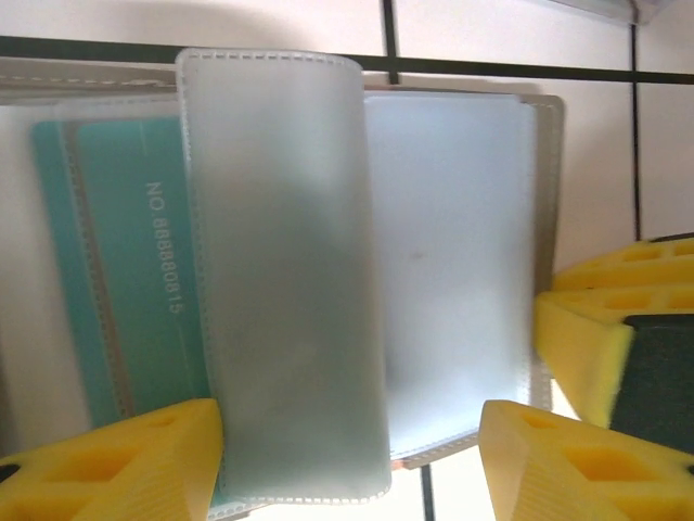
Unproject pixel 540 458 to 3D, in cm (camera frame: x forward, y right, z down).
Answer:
(6.7, 3.1, 3.1)

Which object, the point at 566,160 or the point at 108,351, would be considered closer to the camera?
the point at 108,351

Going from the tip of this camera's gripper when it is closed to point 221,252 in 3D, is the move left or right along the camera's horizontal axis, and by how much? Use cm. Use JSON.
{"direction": "left", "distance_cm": 2.6}

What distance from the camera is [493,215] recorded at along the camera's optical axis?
4.76 inches

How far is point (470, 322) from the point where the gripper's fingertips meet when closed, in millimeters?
46

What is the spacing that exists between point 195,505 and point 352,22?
0.382ft

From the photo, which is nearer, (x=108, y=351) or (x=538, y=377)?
(x=108, y=351)

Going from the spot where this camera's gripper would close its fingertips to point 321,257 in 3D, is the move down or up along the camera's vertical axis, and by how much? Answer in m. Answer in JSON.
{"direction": "up", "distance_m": 0.035}

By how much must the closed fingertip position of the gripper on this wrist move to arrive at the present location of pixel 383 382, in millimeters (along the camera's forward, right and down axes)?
(7, 8, -6)

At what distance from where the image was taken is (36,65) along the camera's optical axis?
0.09 meters

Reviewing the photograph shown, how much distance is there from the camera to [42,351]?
89mm

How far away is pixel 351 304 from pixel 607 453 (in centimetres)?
5.2

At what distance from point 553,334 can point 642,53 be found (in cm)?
11.2

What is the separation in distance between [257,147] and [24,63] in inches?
1.97

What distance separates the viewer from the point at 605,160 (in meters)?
0.15

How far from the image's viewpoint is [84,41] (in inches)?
3.47

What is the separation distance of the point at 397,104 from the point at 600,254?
0.10 meters

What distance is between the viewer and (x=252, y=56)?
0.263 ft

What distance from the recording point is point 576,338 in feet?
0.36

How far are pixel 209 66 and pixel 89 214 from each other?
0.04 m

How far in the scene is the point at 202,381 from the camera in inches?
3.65

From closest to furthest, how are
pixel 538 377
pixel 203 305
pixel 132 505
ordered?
pixel 132 505 → pixel 203 305 → pixel 538 377

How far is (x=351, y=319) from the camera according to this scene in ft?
0.30

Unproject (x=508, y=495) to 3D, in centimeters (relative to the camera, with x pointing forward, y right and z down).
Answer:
(8.0, 3.1, 4.4)

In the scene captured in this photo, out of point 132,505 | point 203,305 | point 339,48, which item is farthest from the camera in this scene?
point 339,48

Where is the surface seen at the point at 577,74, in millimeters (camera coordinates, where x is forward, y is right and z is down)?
(142, 78, -63)

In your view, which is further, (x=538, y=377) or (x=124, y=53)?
(x=538, y=377)
